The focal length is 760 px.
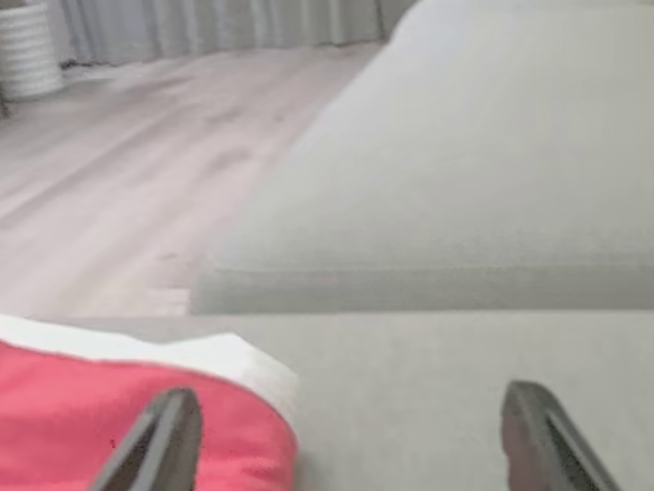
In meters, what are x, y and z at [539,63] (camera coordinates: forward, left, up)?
(0.981, -0.266, 0.224)

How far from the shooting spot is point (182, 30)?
13.039 ft

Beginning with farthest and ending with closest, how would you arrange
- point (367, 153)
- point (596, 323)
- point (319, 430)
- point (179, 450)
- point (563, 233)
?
point (367, 153), point (563, 233), point (596, 323), point (319, 430), point (179, 450)

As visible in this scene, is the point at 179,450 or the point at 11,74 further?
the point at 11,74

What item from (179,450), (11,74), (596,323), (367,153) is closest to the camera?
(179,450)

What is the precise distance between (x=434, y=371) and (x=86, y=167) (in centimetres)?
208.8

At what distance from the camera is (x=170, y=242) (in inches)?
64.30

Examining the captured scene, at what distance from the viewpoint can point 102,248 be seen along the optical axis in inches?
64.93

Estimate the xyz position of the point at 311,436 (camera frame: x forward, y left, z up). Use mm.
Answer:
(306, 6, -79)

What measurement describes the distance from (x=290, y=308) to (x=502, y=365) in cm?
26.7

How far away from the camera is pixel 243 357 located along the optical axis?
272 millimetres

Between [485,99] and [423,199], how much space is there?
267mm

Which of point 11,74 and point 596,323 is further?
point 11,74

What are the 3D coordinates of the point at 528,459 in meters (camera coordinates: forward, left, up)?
(0.091, -0.025, -0.026)

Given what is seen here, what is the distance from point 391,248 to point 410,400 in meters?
0.270

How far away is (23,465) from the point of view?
0.244 metres

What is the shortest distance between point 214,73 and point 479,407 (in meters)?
3.251

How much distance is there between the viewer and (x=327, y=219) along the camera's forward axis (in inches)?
24.92

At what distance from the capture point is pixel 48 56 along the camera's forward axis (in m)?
3.424

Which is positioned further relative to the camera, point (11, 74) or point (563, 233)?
point (11, 74)

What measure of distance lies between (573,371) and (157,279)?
119.4cm

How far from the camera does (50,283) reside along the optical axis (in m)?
1.503

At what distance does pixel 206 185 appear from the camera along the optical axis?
1.979 metres
